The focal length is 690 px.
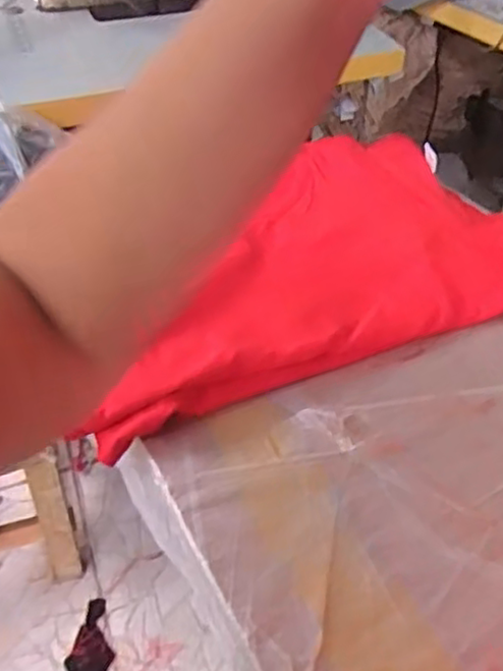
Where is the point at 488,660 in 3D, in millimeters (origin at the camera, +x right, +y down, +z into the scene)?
(149, 201, 457)

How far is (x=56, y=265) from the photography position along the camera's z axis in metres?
0.295

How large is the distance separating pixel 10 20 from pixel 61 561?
0.812 meters

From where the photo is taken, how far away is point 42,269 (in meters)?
0.297

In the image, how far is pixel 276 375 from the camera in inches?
24.06

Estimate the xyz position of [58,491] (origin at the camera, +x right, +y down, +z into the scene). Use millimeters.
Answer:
(-268, 212, 1004)

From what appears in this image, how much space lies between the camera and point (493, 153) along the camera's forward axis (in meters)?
1.952

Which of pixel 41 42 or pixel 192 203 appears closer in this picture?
pixel 192 203

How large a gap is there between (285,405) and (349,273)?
175mm

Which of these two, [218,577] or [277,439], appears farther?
[277,439]

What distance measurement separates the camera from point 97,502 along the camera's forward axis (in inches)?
49.99

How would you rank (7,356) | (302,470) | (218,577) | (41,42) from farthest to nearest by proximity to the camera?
(41,42) > (302,470) > (218,577) > (7,356)

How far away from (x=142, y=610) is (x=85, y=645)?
0.302 ft

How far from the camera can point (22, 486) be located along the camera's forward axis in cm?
126.2

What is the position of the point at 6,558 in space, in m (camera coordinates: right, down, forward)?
(-0.397, 0.356, 1.192)

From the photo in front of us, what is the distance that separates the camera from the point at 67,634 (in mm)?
1112

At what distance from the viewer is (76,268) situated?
29.5 centimetres

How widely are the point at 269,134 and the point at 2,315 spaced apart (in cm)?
14.6

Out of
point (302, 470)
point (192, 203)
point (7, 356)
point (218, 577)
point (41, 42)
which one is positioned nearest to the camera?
point (192, 203)

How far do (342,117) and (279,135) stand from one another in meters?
1.149

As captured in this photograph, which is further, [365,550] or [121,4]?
[121,4]

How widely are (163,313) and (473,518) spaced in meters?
0.331

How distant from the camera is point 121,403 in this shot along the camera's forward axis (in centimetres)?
55.6
